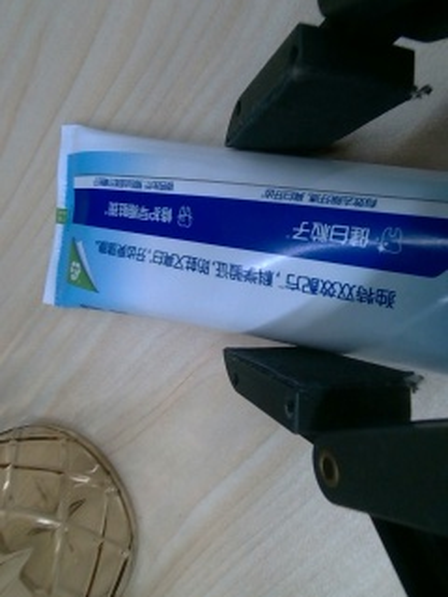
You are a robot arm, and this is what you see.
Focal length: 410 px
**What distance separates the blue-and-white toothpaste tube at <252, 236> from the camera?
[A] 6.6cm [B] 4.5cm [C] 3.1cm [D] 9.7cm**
[D] 9.7cm

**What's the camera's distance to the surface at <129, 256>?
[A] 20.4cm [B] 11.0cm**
[B] 11.0cm

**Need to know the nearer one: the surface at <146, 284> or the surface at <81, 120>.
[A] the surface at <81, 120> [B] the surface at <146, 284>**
[B] the surface at <146, 284>

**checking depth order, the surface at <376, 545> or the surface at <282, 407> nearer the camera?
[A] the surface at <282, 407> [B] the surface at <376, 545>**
[A] the surface at <282, 407>

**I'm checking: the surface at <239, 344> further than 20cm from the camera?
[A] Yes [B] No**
[B] No

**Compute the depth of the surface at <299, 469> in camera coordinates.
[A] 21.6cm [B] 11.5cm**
[B] 11.5cm

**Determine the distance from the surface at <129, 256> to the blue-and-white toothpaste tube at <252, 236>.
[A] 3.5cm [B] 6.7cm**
[A] 3.5cm

